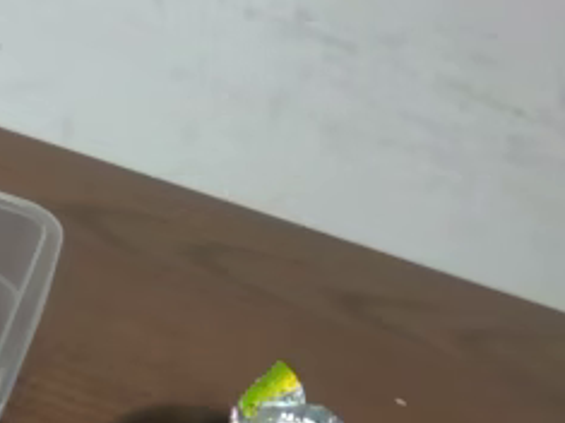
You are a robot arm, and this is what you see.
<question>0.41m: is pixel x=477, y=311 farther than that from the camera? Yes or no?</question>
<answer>yes</answer>
